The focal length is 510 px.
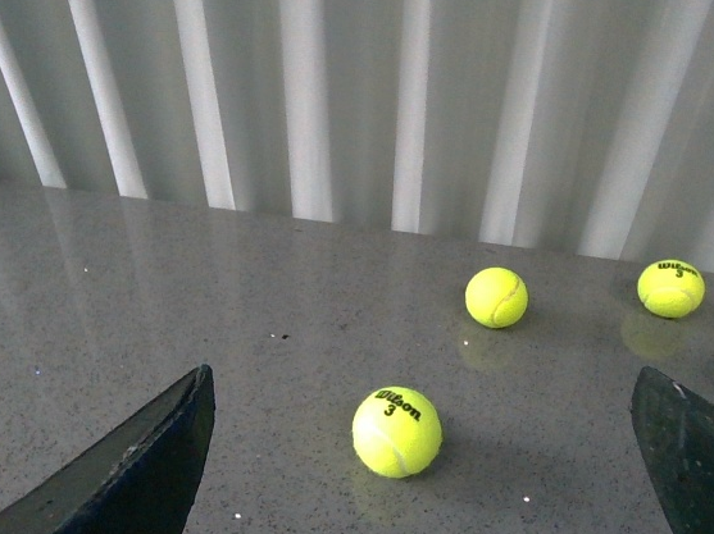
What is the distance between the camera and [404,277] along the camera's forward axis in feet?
2.129

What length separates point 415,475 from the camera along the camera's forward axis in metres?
0.385

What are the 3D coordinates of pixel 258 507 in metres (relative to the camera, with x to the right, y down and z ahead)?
(-0.070, 0.171, 0.360)

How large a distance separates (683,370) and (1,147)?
1.021 m

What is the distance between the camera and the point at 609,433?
1.401 ft

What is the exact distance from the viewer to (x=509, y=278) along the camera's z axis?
1.757 feet

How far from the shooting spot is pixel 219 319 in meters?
0.555

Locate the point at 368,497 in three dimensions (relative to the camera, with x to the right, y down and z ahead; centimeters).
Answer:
(0.9, 16.8, 36.8)

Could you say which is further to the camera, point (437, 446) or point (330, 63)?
point (330, 63)

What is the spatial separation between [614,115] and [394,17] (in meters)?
0.292

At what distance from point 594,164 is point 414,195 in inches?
9.28

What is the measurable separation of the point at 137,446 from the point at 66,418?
42.3cm

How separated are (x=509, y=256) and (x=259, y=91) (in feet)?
1.335

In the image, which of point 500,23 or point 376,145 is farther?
point 376,145

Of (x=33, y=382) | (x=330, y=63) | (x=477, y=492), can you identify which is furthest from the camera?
(x=330, y=63)

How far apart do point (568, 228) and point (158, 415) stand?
69.7cm

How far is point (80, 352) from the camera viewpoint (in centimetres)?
50.1

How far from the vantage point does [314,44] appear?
648mm

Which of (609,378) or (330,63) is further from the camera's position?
(330,63)

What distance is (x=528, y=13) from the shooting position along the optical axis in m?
0.581

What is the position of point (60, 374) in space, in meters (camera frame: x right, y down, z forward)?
(-0.272, 0.099, 0.473)

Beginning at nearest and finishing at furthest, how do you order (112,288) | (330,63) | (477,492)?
(477,492) < (112,288) < (330,63)

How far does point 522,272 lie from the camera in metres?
0.669
